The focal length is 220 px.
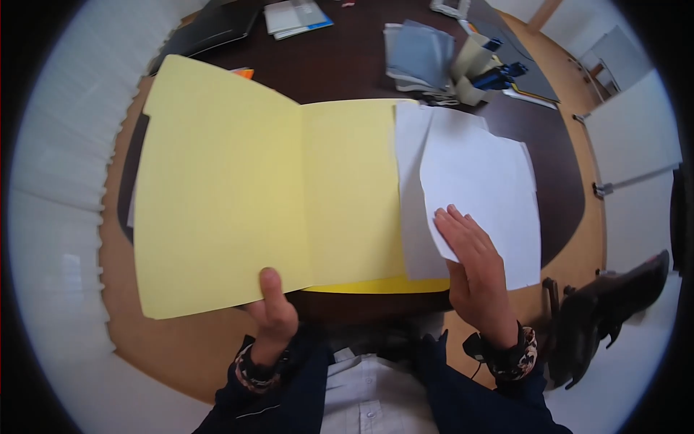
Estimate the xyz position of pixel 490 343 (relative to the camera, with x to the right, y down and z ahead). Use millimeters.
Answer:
(190, 166, 221)

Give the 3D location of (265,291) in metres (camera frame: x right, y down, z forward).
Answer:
(-0.092, 0.079, 0.224)

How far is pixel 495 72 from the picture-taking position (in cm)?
23.7

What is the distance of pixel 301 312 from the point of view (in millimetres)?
430

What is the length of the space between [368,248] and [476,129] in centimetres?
29.5

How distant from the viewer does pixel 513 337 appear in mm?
204

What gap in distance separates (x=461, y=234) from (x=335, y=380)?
1.014ft

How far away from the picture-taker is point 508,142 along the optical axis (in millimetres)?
343

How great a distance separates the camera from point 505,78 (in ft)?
0.745

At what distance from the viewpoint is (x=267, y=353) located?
25.0 cm

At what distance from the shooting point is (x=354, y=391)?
29.5 centimetres

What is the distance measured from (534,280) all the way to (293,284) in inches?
17.55

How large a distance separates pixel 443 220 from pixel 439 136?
0.162 metres

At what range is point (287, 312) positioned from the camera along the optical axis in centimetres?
22.6

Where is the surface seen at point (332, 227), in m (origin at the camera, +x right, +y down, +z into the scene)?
(-0.026, 0.010, 0.321)

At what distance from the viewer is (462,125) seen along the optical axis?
33.8 centimetres
